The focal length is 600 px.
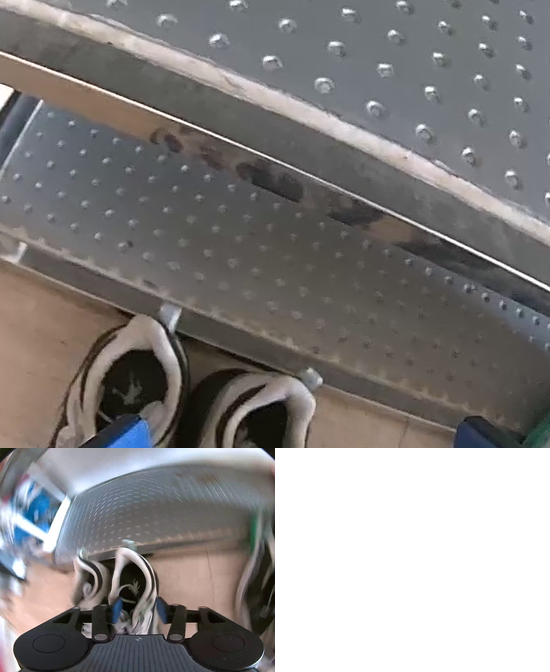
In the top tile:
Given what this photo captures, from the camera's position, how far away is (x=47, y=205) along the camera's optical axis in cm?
42.8

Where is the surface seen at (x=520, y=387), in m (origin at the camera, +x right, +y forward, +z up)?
(0.219, 0.493, -0.141)

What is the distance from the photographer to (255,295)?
453 millimetres

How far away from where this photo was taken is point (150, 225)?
1.462ft

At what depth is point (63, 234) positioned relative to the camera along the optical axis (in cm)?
42.8

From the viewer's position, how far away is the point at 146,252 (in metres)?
0.441

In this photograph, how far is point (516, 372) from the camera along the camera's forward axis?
0.496m

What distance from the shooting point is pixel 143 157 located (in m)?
0.461

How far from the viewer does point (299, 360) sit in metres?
0.456

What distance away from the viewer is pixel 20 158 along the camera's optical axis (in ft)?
1.410
